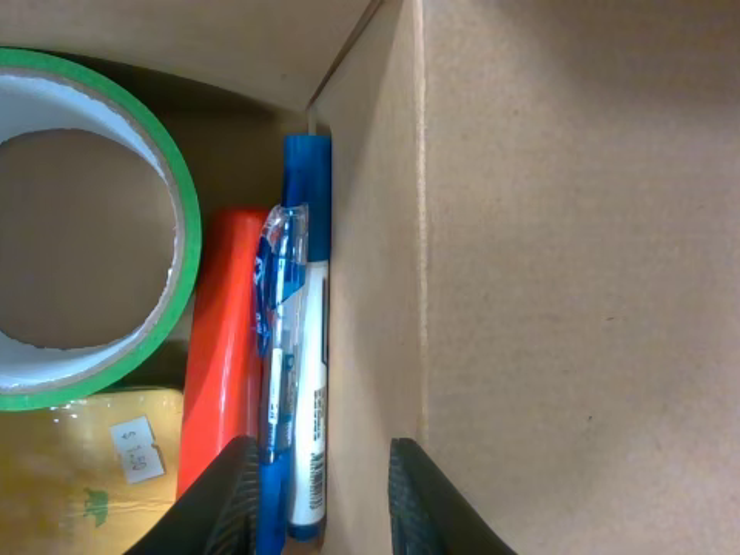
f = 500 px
> How far must the end effector move forward until its tips are level with the box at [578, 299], in cm? Tell me briefly.
2.1 centimetres along the approach axis.
> How far must the end effector move forward until its tips are level with the green tape roll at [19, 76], in cm? Tell me briefly.
6.1 centimetres along the approach axis.
> The box: lateral and vertical shift needed to align the TCP, in cm? Tell me briefly.
Approximately 5.3 centimetres right and 2.4 centimetres up.
> Is the green tape roll positioned to the left or right of the gripper in this frame? Tell me briefly.
Left, I think.
